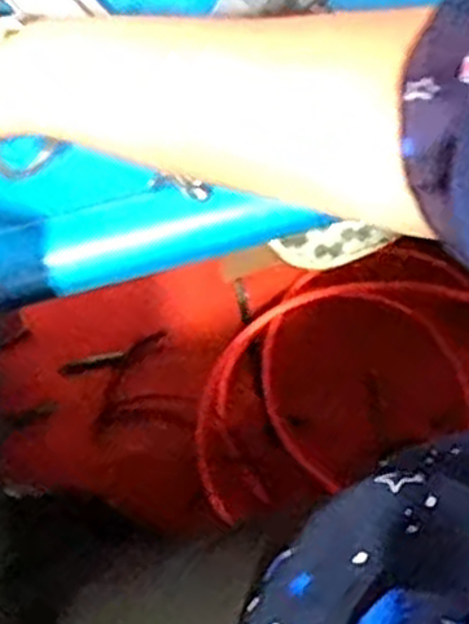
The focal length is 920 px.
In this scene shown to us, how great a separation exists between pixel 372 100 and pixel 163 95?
79mm

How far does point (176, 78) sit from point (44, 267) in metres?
0.14

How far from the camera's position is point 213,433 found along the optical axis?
0.91 m

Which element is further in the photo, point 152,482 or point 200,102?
point 152,482

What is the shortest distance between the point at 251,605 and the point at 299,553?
0.03 metres

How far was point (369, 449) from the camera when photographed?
956mm

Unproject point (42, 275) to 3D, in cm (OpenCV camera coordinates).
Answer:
(-9.2, -1.8, 45.0)

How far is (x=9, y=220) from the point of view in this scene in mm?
453

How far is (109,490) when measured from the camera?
3.128 feet

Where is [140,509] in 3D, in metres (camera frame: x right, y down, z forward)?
(-0.092, 0.195, 0.957)

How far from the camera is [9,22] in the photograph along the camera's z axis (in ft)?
1.17

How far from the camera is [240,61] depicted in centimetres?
33.7

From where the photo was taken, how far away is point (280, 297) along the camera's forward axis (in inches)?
37.57

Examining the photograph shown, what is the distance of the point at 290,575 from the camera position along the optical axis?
0.37m

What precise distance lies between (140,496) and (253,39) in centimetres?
69.2

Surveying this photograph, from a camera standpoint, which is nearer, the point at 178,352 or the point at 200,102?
the point at 200,102

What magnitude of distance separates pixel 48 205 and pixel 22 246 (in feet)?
0.08

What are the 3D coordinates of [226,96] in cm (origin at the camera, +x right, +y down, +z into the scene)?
(-0.3, -8.2, 34.3)

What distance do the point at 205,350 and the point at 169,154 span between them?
2.065ft

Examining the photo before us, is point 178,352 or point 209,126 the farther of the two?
point 178,352

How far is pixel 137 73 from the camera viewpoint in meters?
0.34
